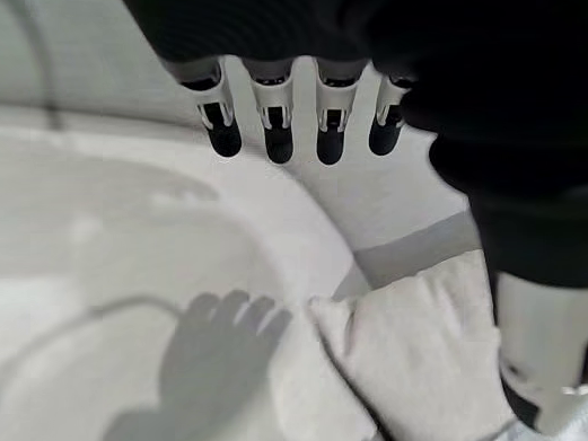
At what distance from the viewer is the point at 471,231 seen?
416 millimetres

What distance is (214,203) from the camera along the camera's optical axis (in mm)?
328

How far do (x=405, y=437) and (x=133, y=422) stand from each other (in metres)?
0.23

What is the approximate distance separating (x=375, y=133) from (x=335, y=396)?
0.26 metres

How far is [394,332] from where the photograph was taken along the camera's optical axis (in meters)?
0.32

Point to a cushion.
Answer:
[410,362]

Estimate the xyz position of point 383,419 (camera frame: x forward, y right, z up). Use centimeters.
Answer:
(31.9, 8.4, -18.7)

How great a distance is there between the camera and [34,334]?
214 mm

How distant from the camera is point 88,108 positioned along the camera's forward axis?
0.953ft

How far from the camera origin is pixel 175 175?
31.4cm

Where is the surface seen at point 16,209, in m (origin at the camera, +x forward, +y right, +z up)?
(0.234, -0.168, 0.006)

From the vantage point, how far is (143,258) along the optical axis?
267 mm

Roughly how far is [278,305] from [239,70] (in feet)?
0.70

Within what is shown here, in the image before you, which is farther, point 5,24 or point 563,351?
point 5,24

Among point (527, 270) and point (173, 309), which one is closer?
point (527, 270)

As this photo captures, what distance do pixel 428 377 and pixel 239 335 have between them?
0.549 ft

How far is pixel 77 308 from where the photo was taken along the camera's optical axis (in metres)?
0.23

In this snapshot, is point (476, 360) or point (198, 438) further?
point (476, 360)
